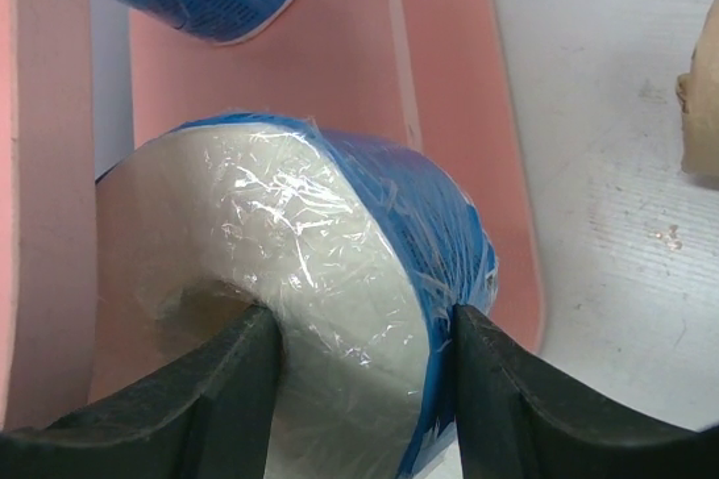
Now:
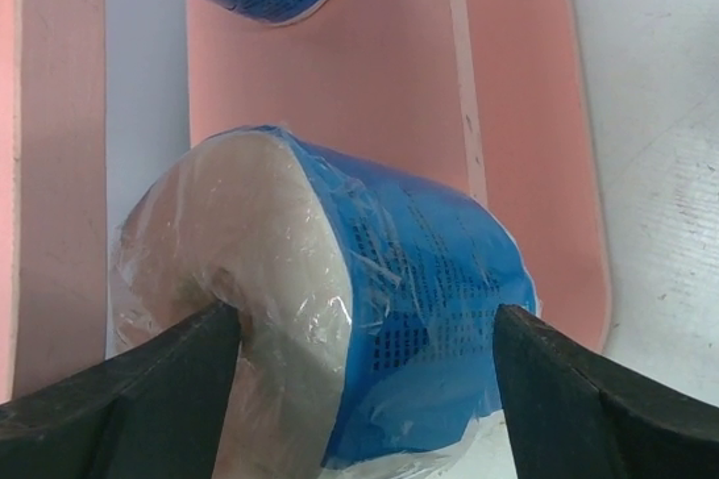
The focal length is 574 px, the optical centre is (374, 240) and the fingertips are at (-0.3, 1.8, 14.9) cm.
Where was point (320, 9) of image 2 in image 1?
[267, 30]
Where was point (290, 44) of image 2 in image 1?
[237, 62]
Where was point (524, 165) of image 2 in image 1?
[459, 182]
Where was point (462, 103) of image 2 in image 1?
[405, 120]
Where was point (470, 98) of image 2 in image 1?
[412, 116]
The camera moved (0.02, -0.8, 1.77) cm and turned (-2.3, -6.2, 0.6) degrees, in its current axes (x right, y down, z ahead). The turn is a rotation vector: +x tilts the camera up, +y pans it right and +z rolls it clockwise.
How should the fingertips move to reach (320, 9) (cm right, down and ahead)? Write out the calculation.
Match in image 1: (267, 30)
Lens distortion: small
Without the rotation = (267, 30) rotated by (2.3, 6.2, -0.6) degrees = (327, 8)
Parallax in x = 327 - 320 = 7 px, too small to triangulate
Estimated depth ≈ 28.3 cm
Right of the camera = (x - centre x) × depth / focal length = (320 - 374) × 28.3 / 574 = -2.7 cm
Down from the camera = (y - centre y) × depth / focal length = (9 - 240) × 28.3 / 574 = -11.4 cm
From the fingertips = (right, down, depth) - fingertips = (-2.7, -11.4, 28.3) - (-0.3, 1.8, 14.9) = (-2.4, -13.2, 13.4) cm
Between the fingers? no
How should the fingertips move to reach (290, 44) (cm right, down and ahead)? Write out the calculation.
Match in image 1: (237, 62)
Lens distortion: small
Without the rotation = (237, 62) rotated by (2.3, 6.2, -0.6) degrees = (298, 41)
Parallax in x = 298 - 290 = 8 px, too small to triangulate
Estimated depth ≈ 29.3 cm
Right of the camera = (x - centre x) × depth / focal length = (290 - 374) × 29.3 / 574 = -4.3 cm
Down from the camera = (y - centre y) × depth / focal length = (44 - 240) × 29.3 / 574 = -10.0 cm
From the fingertips = (right, down, depth) - fingertips = (-4.3, -10.0, 29.3) - (-0.3, 1.8, 14.9) = (-4.0, -11.8, 14.4) cm
Between the fingers? no
